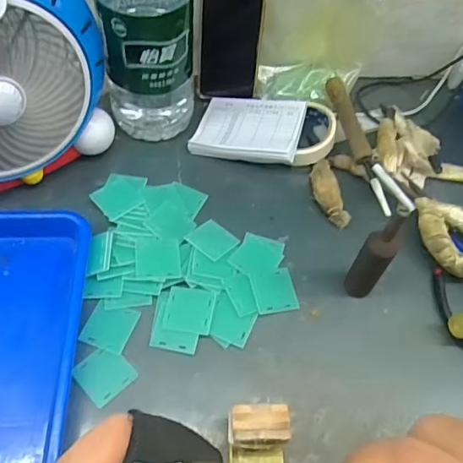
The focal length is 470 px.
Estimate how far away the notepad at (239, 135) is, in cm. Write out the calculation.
Edges: (188, 140), (297, 145)
True span ≈ 13.8 cm
Apparent span = √((297 - 188)² + (145 - 140)²) = 109 px
Distance = focal length × true span / apparent span = 470 × 13.8 / 109 = 59.5 cm
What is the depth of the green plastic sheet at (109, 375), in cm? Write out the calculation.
Edges: (83, 392), (125, 357)
True span ≈ 5.0 cm
Apparent span = √((125 - 83)² + (392 - 357)²) = 55 px
Distance = focal length × true span / apparent span = 470 × 5.0 / 55 = 42.7 cm
